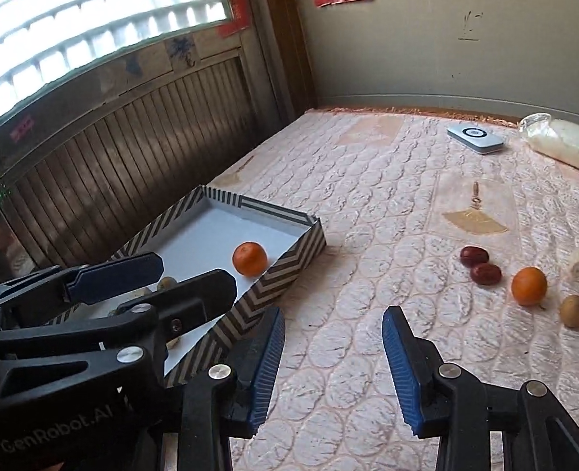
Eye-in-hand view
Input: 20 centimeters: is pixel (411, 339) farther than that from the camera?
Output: no
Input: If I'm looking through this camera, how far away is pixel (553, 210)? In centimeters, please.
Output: 24.5 centimeters from the camera.
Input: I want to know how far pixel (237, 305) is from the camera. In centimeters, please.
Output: About 22.8 centimeters from the camera.
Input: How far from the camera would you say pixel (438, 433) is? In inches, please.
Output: The camera is 2.3 inches from pixel (438, 433).
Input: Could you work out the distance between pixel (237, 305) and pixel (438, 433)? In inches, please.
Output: Looks like 7.4 inches.
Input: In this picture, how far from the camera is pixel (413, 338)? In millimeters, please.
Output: 88 millimeters.
